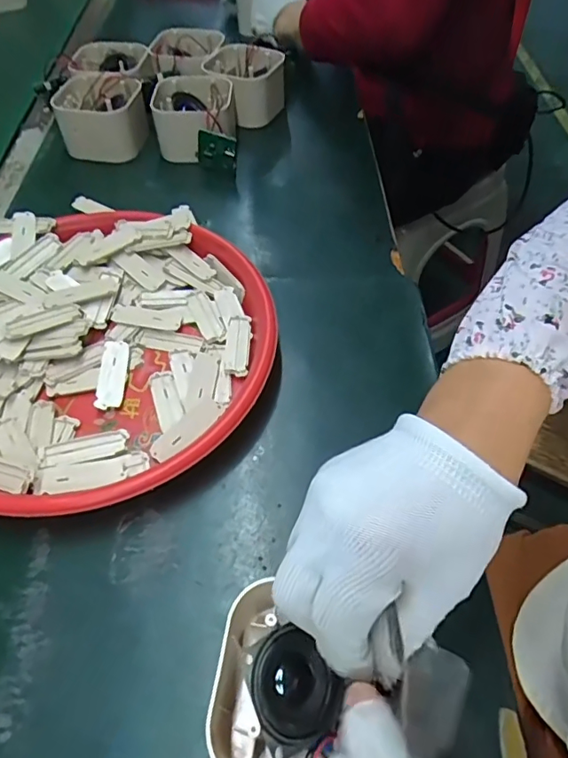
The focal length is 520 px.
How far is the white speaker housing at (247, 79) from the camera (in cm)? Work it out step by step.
Edge pixels: (243, 43), (243, 128)
True size ≈ 10.8 cm
Apparent size = 128 − 43 = 85 px
Depth = focal length × true size ÷ apparent size = 520 × 10.8 ÷ 85 = 66.1 cm
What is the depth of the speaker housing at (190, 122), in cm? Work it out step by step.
Edge pixels: (193, 75), (193, 163)
True size ≈ 10.3 cm
Apparent size = 163 − 75 = 88 px
Depth = focal length × true size ÷ apparent size = 520 × 10.3 ÷ 88 = 60.9 cm
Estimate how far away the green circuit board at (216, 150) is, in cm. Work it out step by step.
Edge pixels: (214, 131), (214, 168)
True size ≈ 4.1 cm
Apparent size = 168 − 131 = 37 px
Depth = focal length × true size ÷ apparent size = 520 × 4.1 ÷ 37 = 57.6 cm
